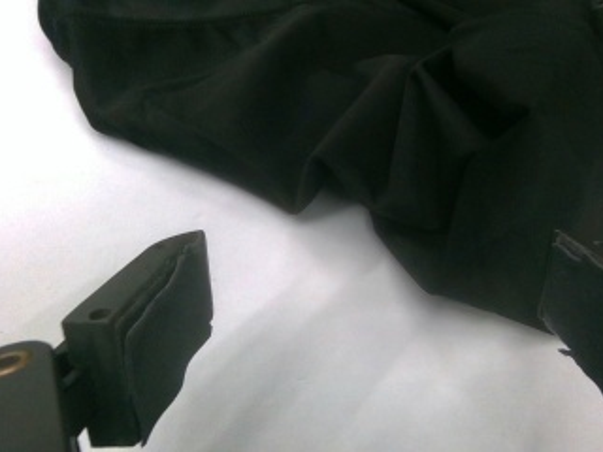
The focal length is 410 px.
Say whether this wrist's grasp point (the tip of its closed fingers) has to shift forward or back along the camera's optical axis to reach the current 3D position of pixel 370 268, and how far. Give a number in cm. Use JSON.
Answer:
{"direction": "forward", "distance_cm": 3.0}

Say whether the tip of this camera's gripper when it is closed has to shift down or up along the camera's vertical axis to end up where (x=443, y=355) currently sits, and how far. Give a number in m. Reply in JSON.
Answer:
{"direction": "down", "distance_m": 0.034}

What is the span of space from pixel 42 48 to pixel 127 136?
0.244 feet

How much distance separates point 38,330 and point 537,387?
0.15 metres

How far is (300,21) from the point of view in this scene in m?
0.19

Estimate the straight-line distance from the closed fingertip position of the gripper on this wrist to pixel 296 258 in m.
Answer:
0.04

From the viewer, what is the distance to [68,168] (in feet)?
0.53

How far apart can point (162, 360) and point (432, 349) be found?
8.6 cm

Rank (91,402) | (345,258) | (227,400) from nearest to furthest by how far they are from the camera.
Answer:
1. (91,402)
2. (227,400)
3. (345,258)

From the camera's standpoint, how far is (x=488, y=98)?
100mm

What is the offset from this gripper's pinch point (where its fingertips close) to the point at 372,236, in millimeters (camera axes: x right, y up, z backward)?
(7, 4, -37)

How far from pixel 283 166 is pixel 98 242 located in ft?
0.23

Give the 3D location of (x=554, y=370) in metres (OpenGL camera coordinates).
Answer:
(0.082, -0.047, -0.125)

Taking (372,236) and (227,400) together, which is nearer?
(227,400)

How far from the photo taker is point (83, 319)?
0.06 m

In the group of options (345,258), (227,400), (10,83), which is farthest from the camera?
(10,83)

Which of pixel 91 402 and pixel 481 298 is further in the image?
pixel 481 298

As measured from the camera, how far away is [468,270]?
109mm

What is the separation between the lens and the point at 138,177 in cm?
15.9

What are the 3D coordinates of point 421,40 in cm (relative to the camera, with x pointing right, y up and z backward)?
(6.0, 9.3, -19.9)

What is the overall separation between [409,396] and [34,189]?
0.484ft

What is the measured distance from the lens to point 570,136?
0.10m

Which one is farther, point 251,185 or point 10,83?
point 10,83

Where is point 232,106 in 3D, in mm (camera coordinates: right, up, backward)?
(-27, 47, -165)

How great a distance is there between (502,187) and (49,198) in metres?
0.15

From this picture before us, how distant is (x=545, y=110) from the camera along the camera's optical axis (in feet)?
0.31

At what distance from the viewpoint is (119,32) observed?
0.18 m
